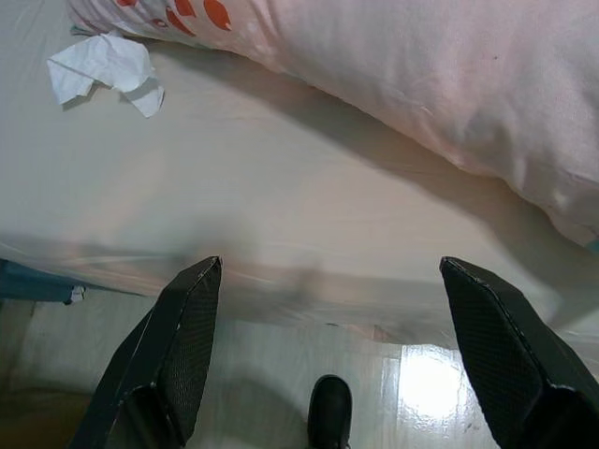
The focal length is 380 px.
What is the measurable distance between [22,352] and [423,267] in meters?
0.916

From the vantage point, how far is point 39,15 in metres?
0.485

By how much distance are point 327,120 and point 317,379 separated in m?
0.515

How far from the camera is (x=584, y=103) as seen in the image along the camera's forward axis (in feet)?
0.513

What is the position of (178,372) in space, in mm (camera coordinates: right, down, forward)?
(-23, 30, 74)

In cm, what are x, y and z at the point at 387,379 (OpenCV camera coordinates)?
(16.3, 27.9, 66.1)

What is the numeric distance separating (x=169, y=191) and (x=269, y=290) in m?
0.129

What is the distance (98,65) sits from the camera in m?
0.397

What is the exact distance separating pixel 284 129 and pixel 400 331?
0.686ft

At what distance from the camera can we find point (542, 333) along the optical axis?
0.244ft

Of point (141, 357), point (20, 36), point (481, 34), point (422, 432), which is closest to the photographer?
point (141, 357)

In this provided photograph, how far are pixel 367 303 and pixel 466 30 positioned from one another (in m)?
0.198

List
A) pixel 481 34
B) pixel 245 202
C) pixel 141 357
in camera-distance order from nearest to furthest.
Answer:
1. pixel 141 357
2. pixel 481 34
3. pixel 245 202

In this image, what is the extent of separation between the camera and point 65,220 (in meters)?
0.375

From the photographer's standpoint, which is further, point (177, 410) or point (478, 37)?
point (478, 37)

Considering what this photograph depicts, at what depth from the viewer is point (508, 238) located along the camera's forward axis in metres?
0.257

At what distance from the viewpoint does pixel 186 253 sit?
0.331 metres

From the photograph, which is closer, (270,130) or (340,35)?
(340,35)

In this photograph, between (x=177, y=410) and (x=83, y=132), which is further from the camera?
(x=83, y=132)

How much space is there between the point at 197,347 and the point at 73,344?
88.5cm

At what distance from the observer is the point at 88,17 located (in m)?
0.415

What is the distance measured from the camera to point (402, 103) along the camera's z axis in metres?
0.209

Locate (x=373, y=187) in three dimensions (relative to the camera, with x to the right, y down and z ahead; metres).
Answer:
(0.061, -0.026, 0.296)
